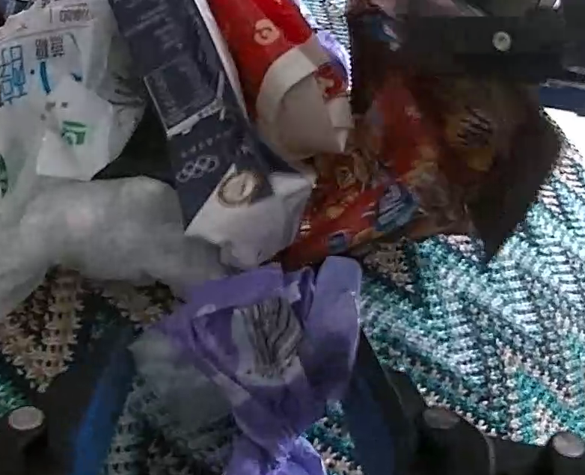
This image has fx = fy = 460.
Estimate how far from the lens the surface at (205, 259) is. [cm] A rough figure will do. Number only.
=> 13
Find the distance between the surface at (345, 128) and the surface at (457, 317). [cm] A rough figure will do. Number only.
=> 9
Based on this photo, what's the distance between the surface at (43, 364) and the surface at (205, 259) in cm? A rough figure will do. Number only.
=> 6
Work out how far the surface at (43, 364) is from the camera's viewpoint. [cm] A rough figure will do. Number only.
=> 12
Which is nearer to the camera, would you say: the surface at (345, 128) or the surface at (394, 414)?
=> surface at (394, 414)
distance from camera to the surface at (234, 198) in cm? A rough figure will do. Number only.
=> 12
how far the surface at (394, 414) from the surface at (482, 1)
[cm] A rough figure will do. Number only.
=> 235
